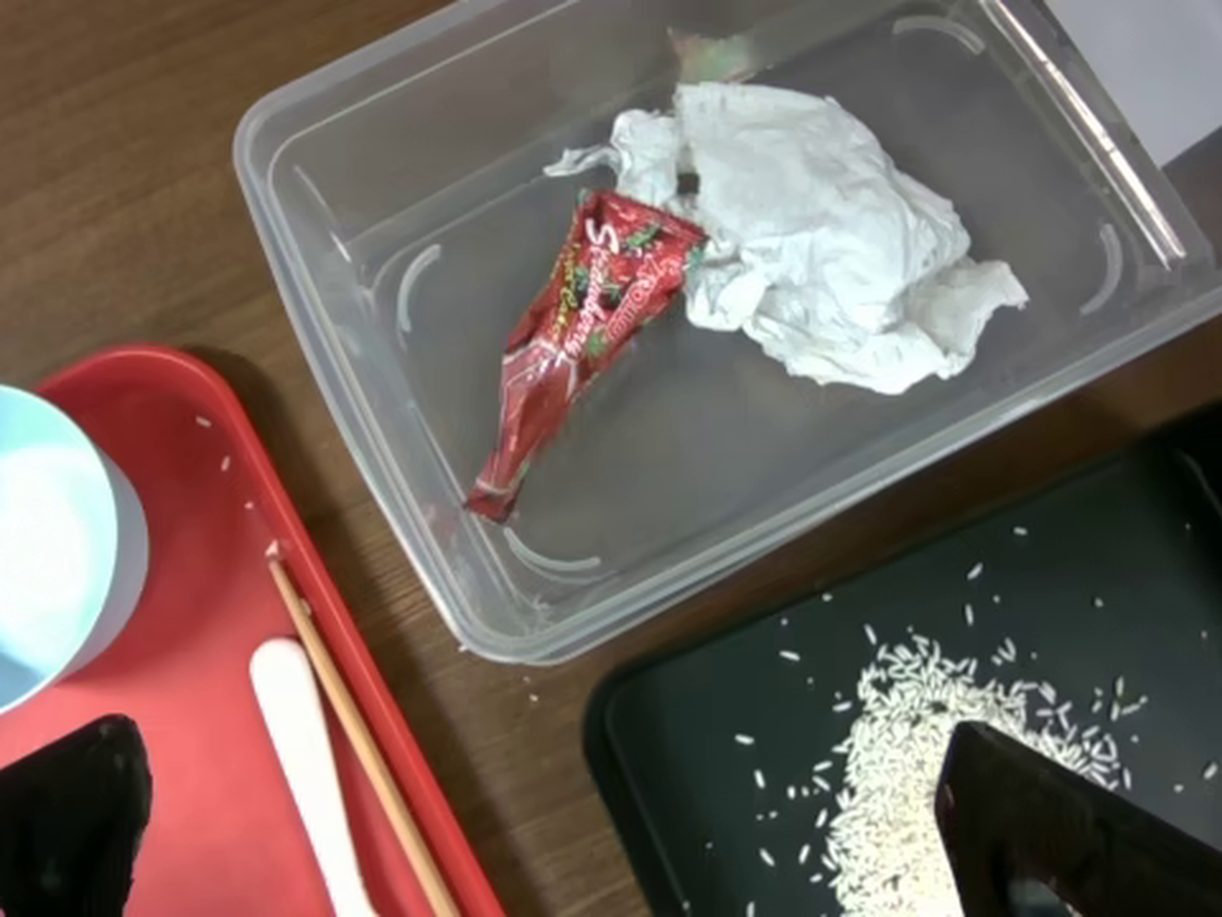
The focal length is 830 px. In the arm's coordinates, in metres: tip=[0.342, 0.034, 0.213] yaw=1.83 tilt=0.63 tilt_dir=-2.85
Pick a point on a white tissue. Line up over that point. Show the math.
White tissue: pixel (841, 276)
Spot straight below the gripper: (561, 667)
Gap right in the image ≈ 0.093 m
Gap up in the image ≈ 0.128 m
Image right, in the arm's axes = (cos(yaw), sin(yaw)) = (cos(1.83), sin(1.83)) = (-0.256, 0.967)
Image up, in the arm's axes = (-sin(yaw), cos(yaw)) = (-0.967, -0.256)
Move = gap right · image right + gap up · image up = 0.093 · (-0.256, 0.967) + 0.128 · (-0.967, -0.256) = (-0.148, 0.057) m
New position = tip + move = (0.342, 0.034) + (-0.148, 0.057) = (0.194, 0.091) m
Distance to move = √((-0.148)² + 0.057²) = 0.159 m
Lined up before the move (within 0.02 m)? 0.159 ≥ 0.02, so no
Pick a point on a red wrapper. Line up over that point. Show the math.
Red wrapper: pixel (632, 245)
Spot straight below the gripper: (561, 667)
Gap right in the image ≈ 0.027 m
Gap up in the image ≈ 0.157 m
Image right, in the arm's axes = (cos(yaw), sin(yaw)) = (cos(1.83), sin(1.83)) = (-0.256, 0.967)
Image up, in the arm's axes = (-sin(yaw), cos(yaw)) = (-0.967, -0.256)
Move = gap right · image right + gap up · image up = 0.027 · (-0.256, 0.967) + 0.157 · (-0.967, -0.256) = (-0.159, -0.014) m
New position = tip + move = (0.342, 0.034) + (-0.159, -0.014) = (0.183, 0.020) m
Distance to move = √((-0.159)² + (-0.014)²) = 0.160 m
Lined up before the move (within 0.02 m)? 0.160 ≥ 0.02, so no
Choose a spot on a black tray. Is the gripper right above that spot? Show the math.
Black tray: pixel (1192, 543)
Spot straight below the gripper: (561, 667)
Gap right in the image ≈ 0.240 m
Gap up in the image ≈ 0.046 m
Image right, in the arm's axes = (cos(yaw), sin(yaw)) = (cos(1.83), sin(1.83)) = (-0.256, 0.967)
Image up, in the arm's axes = (-sin(yaw), cos(yaw)) = (-0.967, -0.256)
Move = gap right · image right + gap up · image up = 0.240 · (-0.256, 0.967) + 0.046 · (-0.967, -0.256) = (-0.106, 0.220) m
New position = tip + move = (0.342, 0.034) + (-0.106, 0.220) = (0.236, 0.254) m
Distance to move = √((-0.106)² + 0.220²) = 0.244 m
Lined up (within 0.02 m)? 0.244 ≥ 0.02, so no
